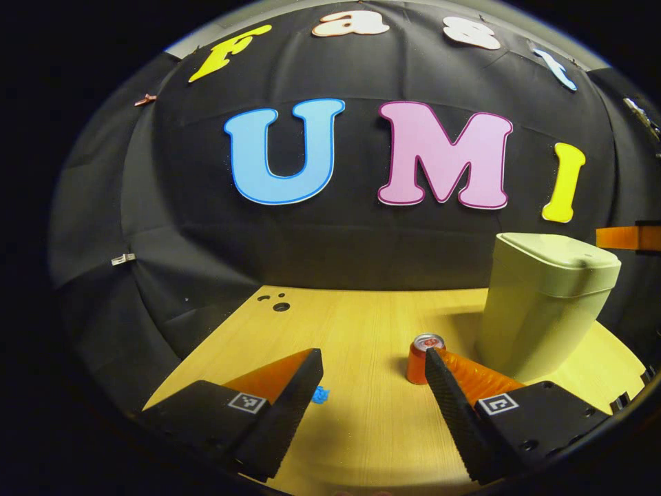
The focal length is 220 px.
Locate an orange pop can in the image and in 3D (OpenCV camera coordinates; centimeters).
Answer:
(419,359), at (13.2, 20.0, 28.2)

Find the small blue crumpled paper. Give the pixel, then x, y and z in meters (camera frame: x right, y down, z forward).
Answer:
(320,395), at (-0.032, 0.289, 0.307)

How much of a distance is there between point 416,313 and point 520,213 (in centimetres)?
43.8

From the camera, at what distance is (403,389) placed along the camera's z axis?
0.302m

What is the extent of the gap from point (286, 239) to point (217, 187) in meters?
0.280

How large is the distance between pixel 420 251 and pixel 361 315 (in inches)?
10.21

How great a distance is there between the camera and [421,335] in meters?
0.316

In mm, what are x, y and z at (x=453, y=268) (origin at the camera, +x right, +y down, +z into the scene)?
(355, 66, 567)

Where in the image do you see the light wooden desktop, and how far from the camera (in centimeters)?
(356, 324), 53.0 centimeters

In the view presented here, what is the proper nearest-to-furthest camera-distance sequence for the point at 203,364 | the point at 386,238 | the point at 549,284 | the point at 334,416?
1. the point at 549,284
2. the point at 334,416
3. the point at 203,364
4. the point at 386,238

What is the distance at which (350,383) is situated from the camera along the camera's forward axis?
0.339m

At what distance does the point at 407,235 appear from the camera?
55.6 centimetres

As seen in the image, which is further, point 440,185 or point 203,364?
point 440,185

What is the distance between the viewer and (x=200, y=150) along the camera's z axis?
1.732 ft

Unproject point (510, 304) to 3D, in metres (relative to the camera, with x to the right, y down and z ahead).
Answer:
(0.267, 0.096, 0.240)

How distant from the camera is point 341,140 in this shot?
478 mm

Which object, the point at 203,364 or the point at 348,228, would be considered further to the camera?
the point at 348,228

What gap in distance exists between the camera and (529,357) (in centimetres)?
18.3

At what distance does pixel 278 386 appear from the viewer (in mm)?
92

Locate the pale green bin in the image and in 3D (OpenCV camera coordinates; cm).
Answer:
(542, 310), at (25.1, 8.6, 16.3)

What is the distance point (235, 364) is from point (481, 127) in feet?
2.832
